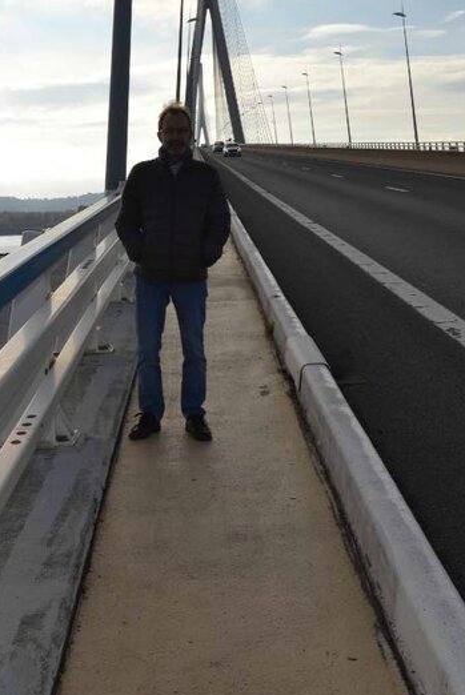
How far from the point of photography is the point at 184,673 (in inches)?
119

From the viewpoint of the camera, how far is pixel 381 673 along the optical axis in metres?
3.01

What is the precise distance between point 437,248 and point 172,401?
331 inches

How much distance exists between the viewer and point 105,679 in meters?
3.00

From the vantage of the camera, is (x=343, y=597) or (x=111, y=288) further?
(x=111, y=288)

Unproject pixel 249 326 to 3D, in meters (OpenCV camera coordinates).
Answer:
(0.14, -0.17, 8.55)

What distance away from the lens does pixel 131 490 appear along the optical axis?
4.60m

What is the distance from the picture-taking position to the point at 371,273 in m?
11.7

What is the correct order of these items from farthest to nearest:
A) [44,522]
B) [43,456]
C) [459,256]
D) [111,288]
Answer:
1. [459,256]
2. [111,288]
3. [43,456]
4. [44,522]

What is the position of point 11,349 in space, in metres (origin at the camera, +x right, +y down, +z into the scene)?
(-0.81, 0.01, 3.91)

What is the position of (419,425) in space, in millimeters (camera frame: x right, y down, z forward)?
(965, 402, 5604)

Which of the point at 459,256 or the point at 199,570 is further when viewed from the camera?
the point at 459,256

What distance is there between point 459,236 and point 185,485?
11.5 metres

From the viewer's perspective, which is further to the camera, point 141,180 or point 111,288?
point 111,288

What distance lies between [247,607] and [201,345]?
2.42 meters

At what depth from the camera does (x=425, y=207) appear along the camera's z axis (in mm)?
21648

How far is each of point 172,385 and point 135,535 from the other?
2.62m

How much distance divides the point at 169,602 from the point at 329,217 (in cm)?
1696

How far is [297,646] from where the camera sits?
3171mm

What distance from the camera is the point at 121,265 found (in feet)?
32.0

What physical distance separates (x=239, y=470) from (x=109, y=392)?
5.20 feet

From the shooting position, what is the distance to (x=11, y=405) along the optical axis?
368 cm

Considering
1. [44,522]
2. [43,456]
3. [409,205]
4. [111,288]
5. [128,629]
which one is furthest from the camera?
[409,205]
